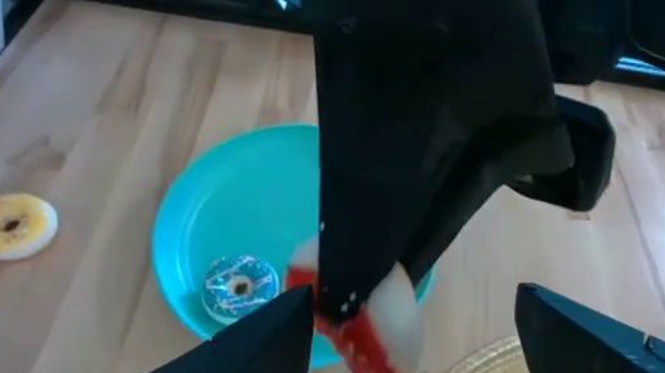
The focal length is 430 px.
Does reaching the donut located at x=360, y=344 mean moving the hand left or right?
left
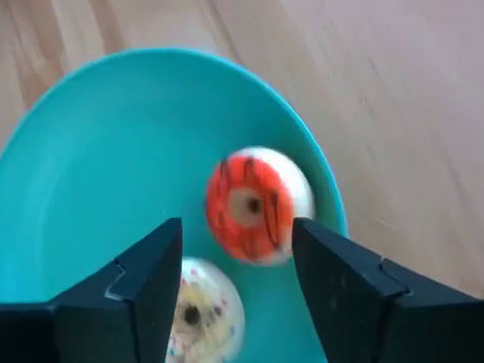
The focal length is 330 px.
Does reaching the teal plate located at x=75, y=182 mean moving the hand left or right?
left
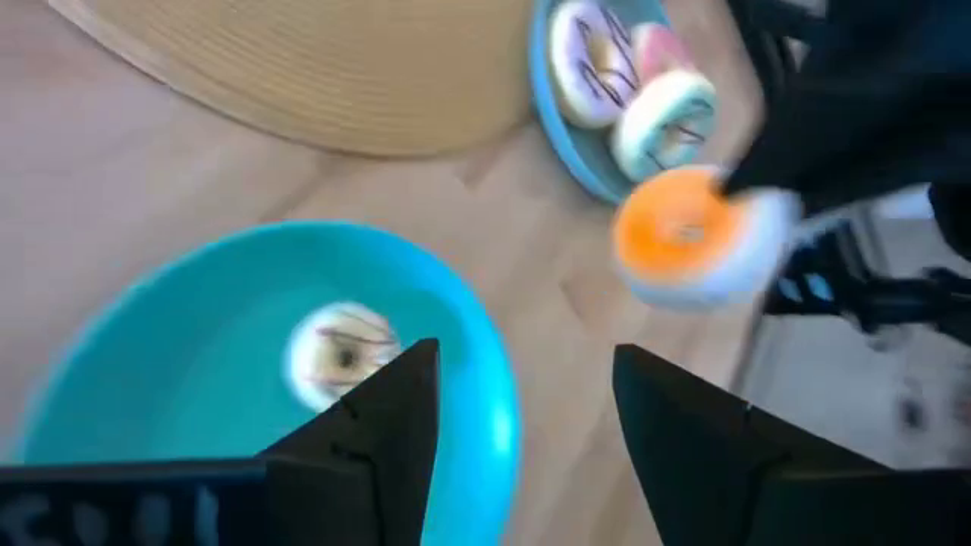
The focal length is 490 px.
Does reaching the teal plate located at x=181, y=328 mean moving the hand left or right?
left
